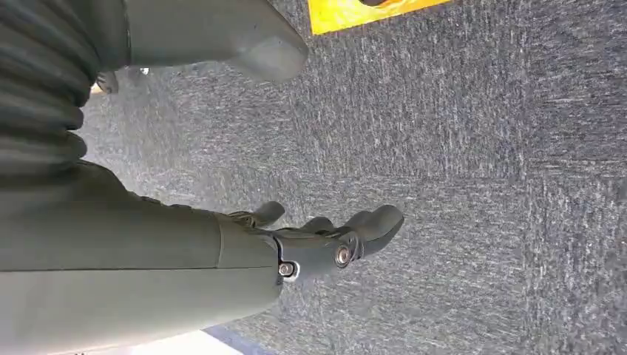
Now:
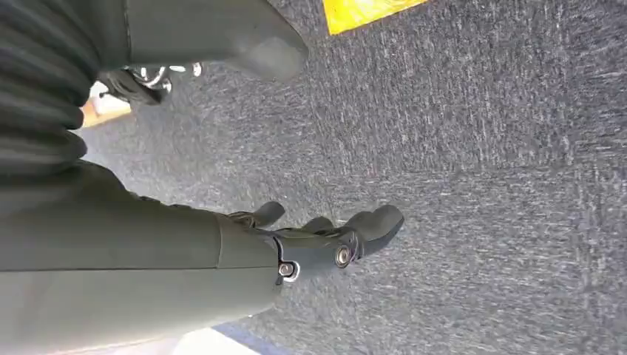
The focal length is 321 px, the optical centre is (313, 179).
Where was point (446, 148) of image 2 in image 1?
[415, 154]
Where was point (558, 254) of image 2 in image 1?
[507, 260]
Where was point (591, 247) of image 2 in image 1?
[536, 255]
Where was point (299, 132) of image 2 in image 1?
[276, 127]
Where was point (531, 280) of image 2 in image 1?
[483, 283]
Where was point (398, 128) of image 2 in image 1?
[371, 131]
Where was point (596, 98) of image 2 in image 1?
[549, 121]
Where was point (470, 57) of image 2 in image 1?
[442, 71]
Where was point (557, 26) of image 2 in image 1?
[520, 51]
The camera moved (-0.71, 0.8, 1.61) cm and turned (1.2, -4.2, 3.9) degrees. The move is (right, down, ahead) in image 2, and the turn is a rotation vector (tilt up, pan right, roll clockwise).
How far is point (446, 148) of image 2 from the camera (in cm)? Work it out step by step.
Match in image 1: (415, 154)
Lens distortion: small
With the camera's turn undone = (415, 154) rotated by (-1.2, 4.2, -3.9) degrees = (440, 152)
Parallax in x = 440 - 446 = -6 px, too small to triangulate
Depth ~ 59.8 cm
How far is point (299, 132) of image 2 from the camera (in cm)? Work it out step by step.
Match in image 1: (276, 127)
Lens distortion: small
With the camera's turn undone = (276, 127) rotated by (-1.2, 4.2, -3.9) degrees = (297, 136)
Parallax in y = 136 - 132 = 4 px, too small to triangulate
Depth ~ 81.7 cm
